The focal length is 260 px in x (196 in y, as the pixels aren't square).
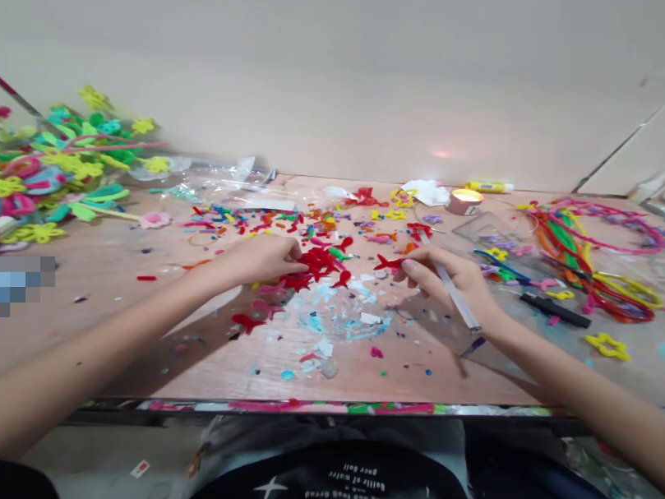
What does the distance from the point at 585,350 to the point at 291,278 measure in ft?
1.190

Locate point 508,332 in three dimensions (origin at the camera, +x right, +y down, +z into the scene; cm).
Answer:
(14.7, 9.1, 20.3)

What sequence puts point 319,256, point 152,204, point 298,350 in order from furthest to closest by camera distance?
point 152,204, point 319,256, point 298,350

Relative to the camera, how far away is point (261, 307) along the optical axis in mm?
317

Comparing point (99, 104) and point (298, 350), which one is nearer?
point (298, 350)

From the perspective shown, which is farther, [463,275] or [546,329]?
[546,329]

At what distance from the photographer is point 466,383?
0.243 metres

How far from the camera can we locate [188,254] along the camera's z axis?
15.88 inches

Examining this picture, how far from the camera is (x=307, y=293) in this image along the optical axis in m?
0.341

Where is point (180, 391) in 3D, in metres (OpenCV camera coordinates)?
(-0.136, 0.171, 0.249)

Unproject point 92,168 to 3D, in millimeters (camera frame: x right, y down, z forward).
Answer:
(-382, -173, 467)

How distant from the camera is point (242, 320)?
0.303 meters

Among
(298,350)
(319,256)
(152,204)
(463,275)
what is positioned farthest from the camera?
(152,204)

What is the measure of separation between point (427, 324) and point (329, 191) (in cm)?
34.7

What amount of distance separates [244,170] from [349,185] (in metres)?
0.230

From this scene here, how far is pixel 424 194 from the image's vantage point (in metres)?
0.544

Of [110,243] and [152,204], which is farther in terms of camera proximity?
[152,204]

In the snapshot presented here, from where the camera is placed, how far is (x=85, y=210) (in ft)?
1.490

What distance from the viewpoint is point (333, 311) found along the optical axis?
31.5 centimetres

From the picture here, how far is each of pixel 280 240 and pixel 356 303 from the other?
5.43 inches

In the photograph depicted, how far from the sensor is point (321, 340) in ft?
0.929

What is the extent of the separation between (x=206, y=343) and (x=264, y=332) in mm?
59

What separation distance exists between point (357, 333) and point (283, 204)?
346mm
